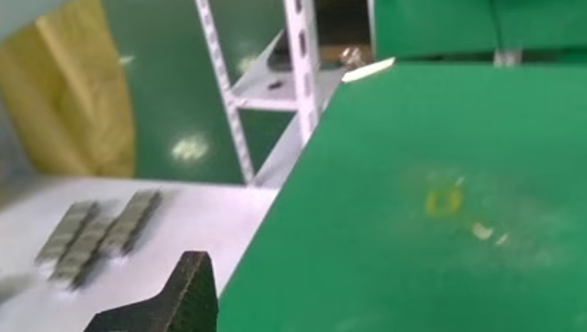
the spot at pixel x=502, y=312 z distance from camera (centimetres): 44.3
range the spot at pixel x=379, y=148 to the spot at pixel x=178, y=79 (centimetres): 218.8
the spot at pixel x=490, y=161 to the spot at pixel x=502, y=312 straight line (centimetres): 19.9
dist the spot at pixel x=436, y=146 to the spot at pixel x=582, y=329 (centimetres): 26.5
